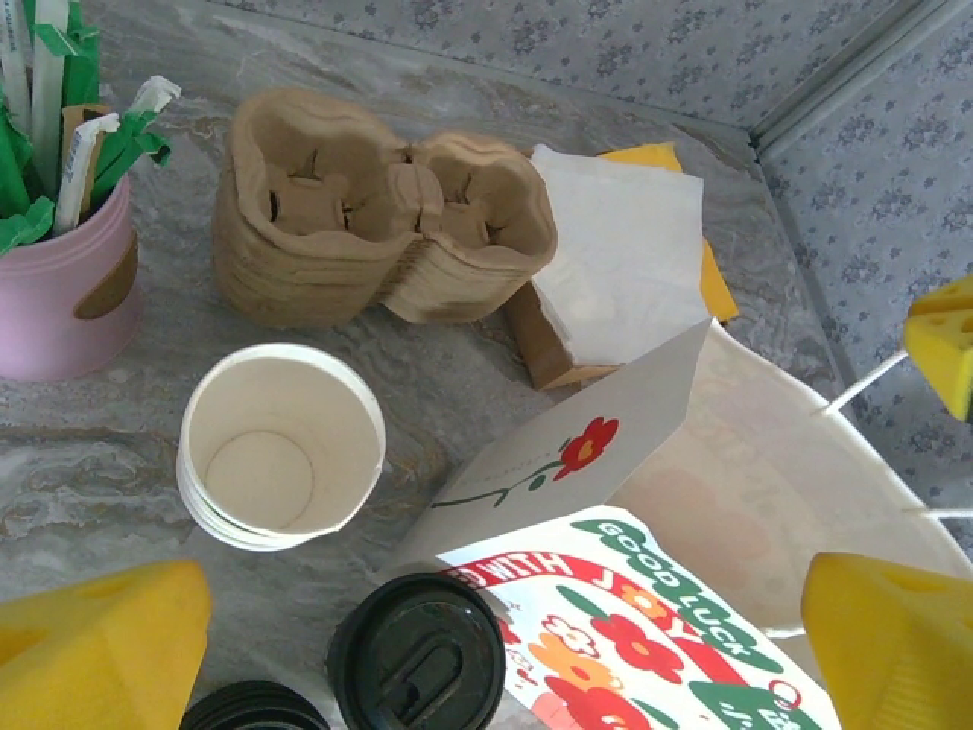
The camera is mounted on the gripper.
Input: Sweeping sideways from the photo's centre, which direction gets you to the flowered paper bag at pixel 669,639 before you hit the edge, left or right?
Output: right
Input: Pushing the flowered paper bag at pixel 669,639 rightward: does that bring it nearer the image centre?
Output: no
